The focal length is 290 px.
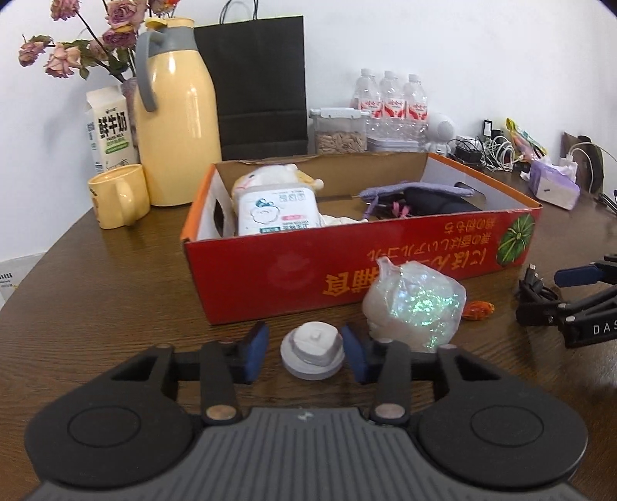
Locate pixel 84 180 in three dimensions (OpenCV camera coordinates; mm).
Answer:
(-587, -202, 573)

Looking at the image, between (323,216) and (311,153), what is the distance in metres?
0.30

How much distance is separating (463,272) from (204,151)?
1.278ft

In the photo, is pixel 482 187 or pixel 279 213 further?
pixel 482 187

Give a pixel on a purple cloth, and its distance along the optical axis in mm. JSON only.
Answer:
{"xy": [398, 189], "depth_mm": 314}

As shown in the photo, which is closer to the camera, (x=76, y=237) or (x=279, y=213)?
(x=279, y=213)

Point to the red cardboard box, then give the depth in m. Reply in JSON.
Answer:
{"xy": [269, 278], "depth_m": 0.185}

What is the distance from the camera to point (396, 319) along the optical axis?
13.8cm

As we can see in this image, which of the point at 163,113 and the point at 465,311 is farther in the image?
the point at 163,113

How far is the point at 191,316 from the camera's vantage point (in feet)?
0.69

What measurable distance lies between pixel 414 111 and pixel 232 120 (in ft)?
1.39

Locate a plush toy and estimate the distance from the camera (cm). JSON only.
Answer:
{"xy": [269, 177], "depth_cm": 25.3}

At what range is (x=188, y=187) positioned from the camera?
1.339ft

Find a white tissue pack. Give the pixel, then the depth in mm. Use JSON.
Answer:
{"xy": [278, 210], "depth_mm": 215}

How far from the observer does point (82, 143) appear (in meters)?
0.52

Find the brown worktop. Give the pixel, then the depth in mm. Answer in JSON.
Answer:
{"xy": [115, 278], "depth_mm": 256}

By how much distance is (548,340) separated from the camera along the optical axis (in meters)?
0.16

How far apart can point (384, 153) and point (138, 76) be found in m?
0.37

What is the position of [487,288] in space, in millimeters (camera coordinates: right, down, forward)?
(166, 28, 226)

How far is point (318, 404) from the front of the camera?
14.7 cm

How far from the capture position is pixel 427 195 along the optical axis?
0.964 feet

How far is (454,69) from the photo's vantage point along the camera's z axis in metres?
0.59

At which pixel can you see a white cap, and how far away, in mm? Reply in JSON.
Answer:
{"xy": [313, 351], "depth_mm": 153}
